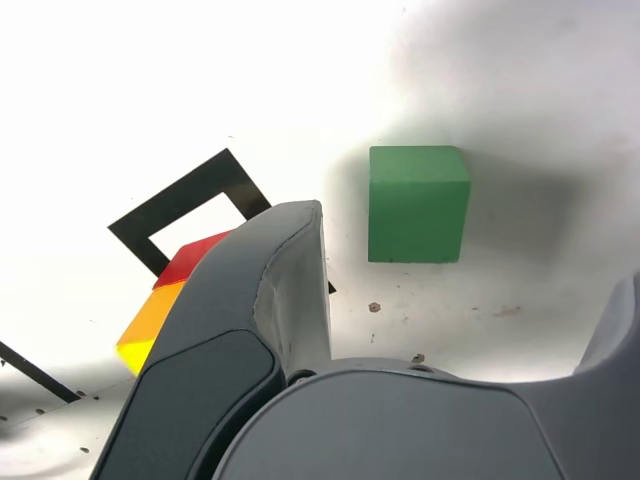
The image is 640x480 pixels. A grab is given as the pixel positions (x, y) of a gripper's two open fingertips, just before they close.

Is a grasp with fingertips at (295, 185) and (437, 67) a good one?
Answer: No

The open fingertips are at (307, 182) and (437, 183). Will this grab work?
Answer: No

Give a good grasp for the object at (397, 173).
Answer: [[345, 193], [476, 192]]

